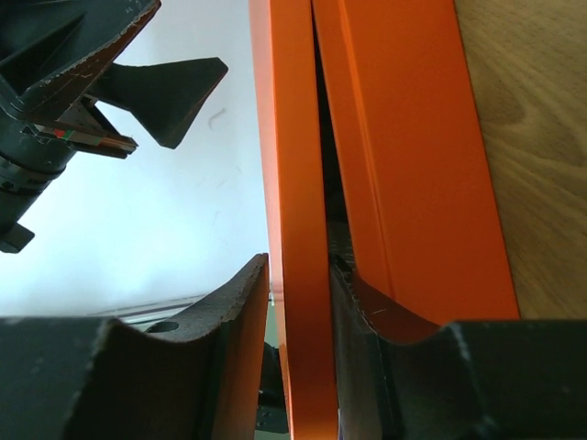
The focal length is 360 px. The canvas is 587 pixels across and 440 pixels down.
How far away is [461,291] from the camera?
12.6cm

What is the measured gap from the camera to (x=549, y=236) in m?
0.11

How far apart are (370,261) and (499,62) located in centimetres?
8.2

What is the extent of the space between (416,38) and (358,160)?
52 mm

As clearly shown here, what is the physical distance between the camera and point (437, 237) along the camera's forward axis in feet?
0.41

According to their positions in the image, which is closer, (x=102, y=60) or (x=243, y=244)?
(x=102, y=60)

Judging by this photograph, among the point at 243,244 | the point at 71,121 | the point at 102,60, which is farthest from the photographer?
the point at 243,244

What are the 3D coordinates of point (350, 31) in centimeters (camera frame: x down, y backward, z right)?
(-6.8, -12.7, 1.9)

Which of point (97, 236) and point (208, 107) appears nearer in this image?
point (208, 107)

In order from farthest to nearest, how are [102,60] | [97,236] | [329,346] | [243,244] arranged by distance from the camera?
[243,244]
[97,236]
[102,60]
[329,346]

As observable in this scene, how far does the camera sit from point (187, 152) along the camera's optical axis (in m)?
0.54

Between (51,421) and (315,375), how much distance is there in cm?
9.7

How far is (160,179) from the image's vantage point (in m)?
0.57

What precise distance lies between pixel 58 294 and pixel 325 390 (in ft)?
2.35

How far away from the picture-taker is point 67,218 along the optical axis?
56.8 cm

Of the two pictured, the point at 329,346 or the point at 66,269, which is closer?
the point at 329,346

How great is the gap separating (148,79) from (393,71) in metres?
0.20

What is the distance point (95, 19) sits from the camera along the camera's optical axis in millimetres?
170

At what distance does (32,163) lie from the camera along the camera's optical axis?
24.0 centimetres

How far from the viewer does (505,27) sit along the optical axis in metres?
0.12

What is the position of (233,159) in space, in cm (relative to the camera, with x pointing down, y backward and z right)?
(-9.9, -57.2, -10.2)

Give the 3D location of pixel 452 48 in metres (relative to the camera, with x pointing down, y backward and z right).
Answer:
(-0.065, -0.133, 0.058)

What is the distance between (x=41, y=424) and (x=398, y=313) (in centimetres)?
6.9
